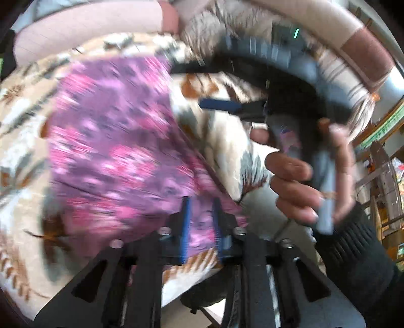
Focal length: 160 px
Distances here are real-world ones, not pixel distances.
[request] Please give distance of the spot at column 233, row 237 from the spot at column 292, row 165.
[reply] 0.078 m
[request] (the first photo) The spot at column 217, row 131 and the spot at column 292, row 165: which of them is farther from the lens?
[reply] the spot at column 217, row 131
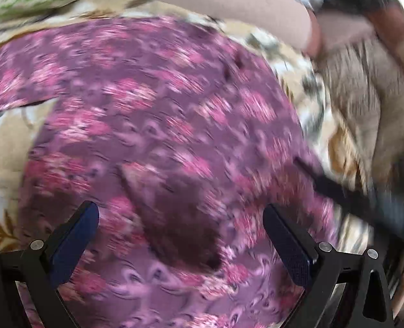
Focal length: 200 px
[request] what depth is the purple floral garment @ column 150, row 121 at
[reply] 0.241 m
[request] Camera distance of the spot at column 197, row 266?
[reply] 0.183 m
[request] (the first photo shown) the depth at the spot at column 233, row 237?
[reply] 0.073 m
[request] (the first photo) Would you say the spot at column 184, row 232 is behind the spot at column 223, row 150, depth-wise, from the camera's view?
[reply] no
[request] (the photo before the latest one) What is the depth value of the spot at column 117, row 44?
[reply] 0.361 m
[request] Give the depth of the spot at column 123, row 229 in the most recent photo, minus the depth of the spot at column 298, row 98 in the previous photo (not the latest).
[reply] 0.080 m
